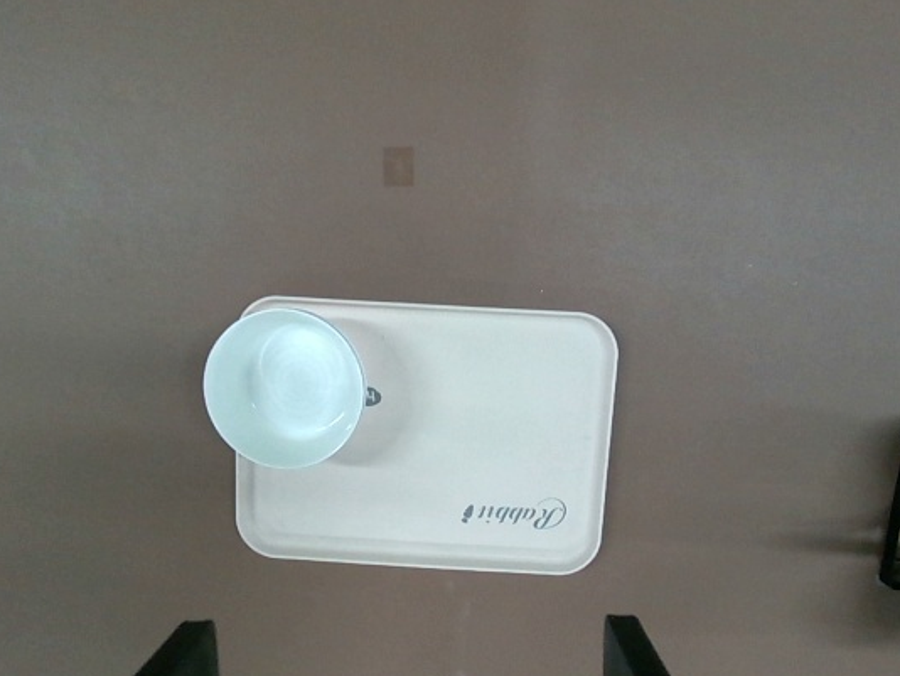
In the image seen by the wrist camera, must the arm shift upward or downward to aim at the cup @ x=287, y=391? up
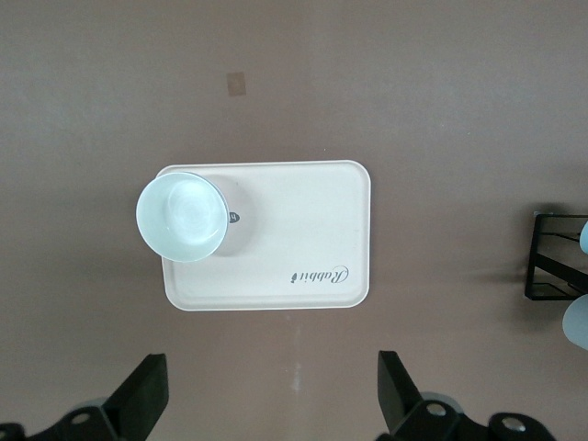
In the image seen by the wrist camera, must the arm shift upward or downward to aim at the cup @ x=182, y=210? up
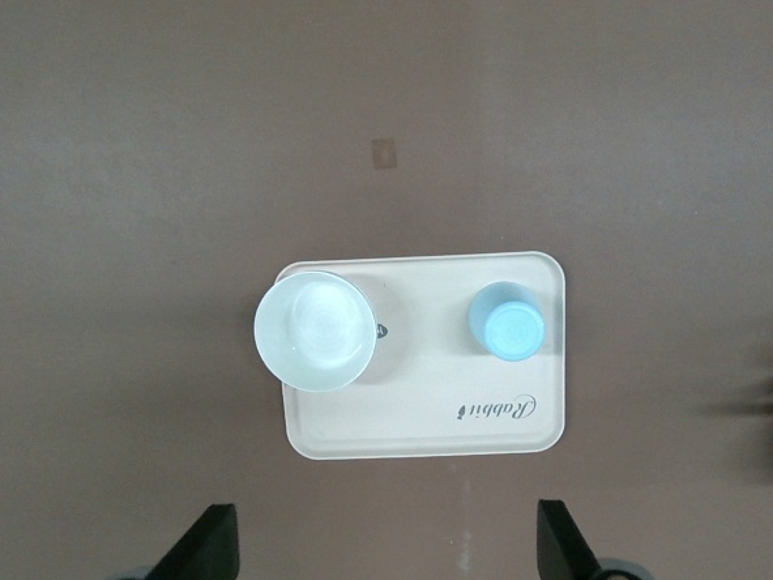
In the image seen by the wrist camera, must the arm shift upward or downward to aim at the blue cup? up
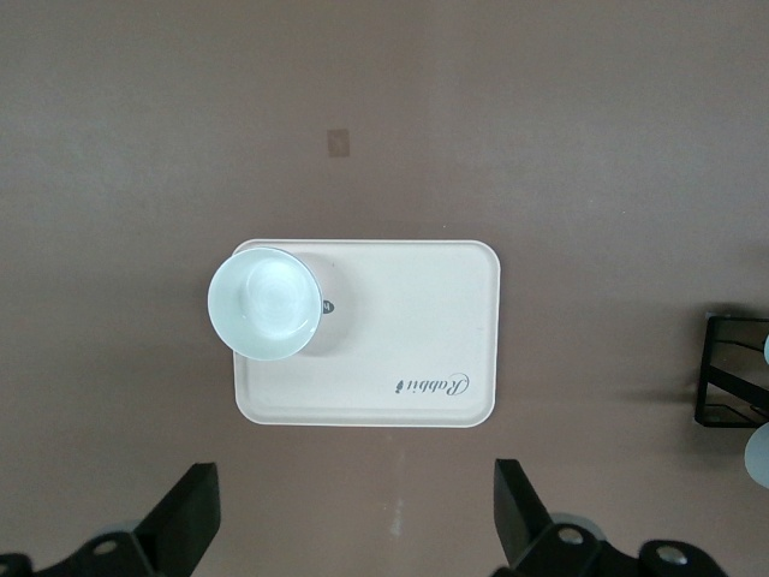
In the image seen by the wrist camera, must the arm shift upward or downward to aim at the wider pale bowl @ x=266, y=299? up
